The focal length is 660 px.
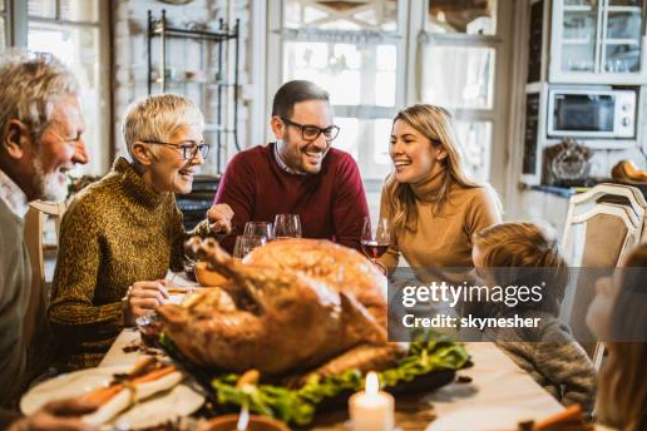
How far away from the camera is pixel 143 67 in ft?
14.9

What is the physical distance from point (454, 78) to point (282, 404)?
429 centimetres

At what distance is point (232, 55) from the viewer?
15.5ft

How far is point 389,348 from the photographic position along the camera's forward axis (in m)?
1.17

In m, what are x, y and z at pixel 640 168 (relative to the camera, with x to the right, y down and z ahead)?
(2.34, -0.35, 4.90)

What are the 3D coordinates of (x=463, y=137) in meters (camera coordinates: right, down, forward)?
(1.07, -0.60, 5.08)

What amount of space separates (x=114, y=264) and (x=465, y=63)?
12.2ft

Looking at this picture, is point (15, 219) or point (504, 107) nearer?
point (15, 219)

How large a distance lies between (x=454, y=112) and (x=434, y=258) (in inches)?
110

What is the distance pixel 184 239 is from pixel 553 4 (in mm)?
3409

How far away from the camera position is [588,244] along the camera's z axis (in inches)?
94.2

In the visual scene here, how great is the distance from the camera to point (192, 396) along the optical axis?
1.14 meters

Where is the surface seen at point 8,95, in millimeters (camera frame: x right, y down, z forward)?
(-627, -238, 1313)

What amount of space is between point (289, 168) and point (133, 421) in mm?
1823

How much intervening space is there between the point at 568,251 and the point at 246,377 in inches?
73.5

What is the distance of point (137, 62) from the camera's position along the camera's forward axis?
4543 mm

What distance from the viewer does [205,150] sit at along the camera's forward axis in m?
2.19

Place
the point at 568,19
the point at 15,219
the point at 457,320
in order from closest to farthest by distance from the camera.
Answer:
1. the point at 15,219
2. the point at 457,320
3. the point at 568,19

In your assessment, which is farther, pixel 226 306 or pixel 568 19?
pixel 568 19

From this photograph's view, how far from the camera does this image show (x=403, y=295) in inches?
69.5

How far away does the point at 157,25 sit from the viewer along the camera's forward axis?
444cm

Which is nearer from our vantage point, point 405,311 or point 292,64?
point 405,311

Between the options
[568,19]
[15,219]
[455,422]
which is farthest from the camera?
[568,19]
